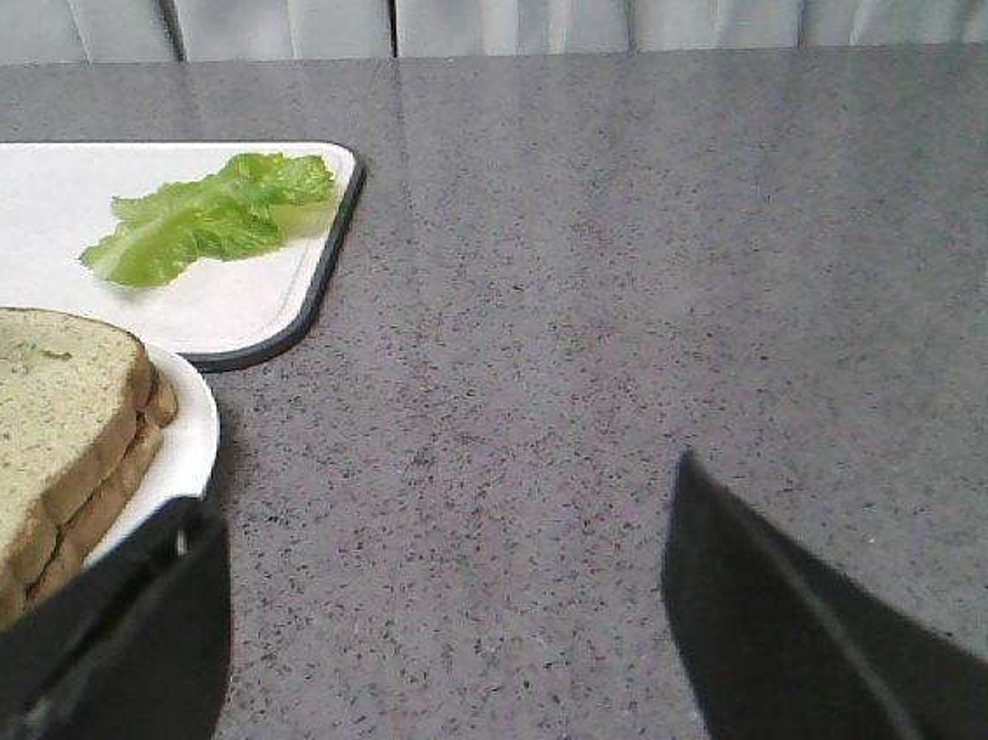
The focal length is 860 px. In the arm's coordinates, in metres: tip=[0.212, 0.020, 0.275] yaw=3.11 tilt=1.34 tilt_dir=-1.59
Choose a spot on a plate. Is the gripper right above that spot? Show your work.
Plate: pixel (187, 442)
Spot straight below the gripper: below the image
Gap right in the image ≈ -0.117 m
Gap up in the image ≈ 0.190 m
Image right, in the arm's axes = (cos(yaw), sin(yaw)) = (cos(3.11), sin(3.11)) = (-1.000, 0.032)
Image up, in the arm's axes = (-sin(yaw), cos(yaw)) = (-0.032, -1.000)
Move = gap right · image right + gap up · image up = -0.117 · (-1.000, 0.032) + 0.190 · (-0.032, -1.000) = (0.111, -0.194) m
New position = tip + move = (0.212, 0.020) + (0.111, -0.194) = (0.323, -0.174) m
Length of the move = √(0.111² + (-0.194)²) = 0.224 m
Lined up (within 0.02 m)? 0.224 ≥ 0.02, so no
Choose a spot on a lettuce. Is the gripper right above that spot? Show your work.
Lettuce: pixel (212, 217)
Spot straight below the gripper: below the image
Gap right in the image ≈ -0.136 m
Gap up in the image ≈ 0.358 m
Image right, in the arm's axes = (cos(yaw), sin(yaw)) = (cos(3.11), sin(3.11)) = (-1.000, 0.032)
Image up, in the arm's axes = (-sin(yaw), cos(yaw)) = (-0.032, -1.000)
Move = gap right · image right + gap up · image up = -0.136 · (-1.000, 0.032) + 0.358 · (-0.032, -1.000) = (0.125, -0.362) m
New position = tip + move = (0.212, 0.020) + (0.125, -0.362) = (0.337, -0.342) m
Length of the move = √(0.125² + (-0.362)²) = 0.383 m
Lined up (within 0.02 m)? 0.383 ≥ 0.02, so no
